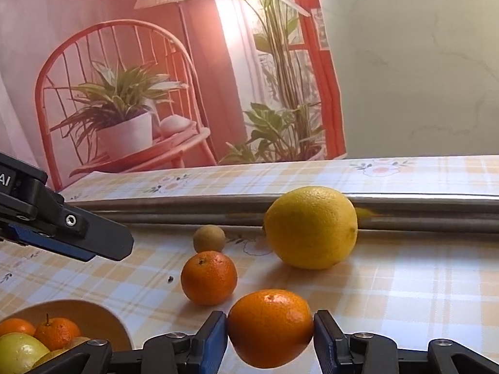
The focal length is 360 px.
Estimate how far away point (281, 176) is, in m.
0.42
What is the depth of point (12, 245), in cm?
44.2
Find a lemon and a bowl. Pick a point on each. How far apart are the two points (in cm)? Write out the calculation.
Lemon: pixel (309, 225), depth ≈ 22.1 cm
Bowl: pixel (94, 321), depth ≈ 21.3 cm
Difference across the image ≈ 15.3 cm
Depth difference = 22.1 - 21.3 = 0.8 cm
Straight-line distance = √(difference across the image² + depth difference²) = √(15.3² + 0.8²) = 15.3 cm
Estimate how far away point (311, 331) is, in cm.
12.9
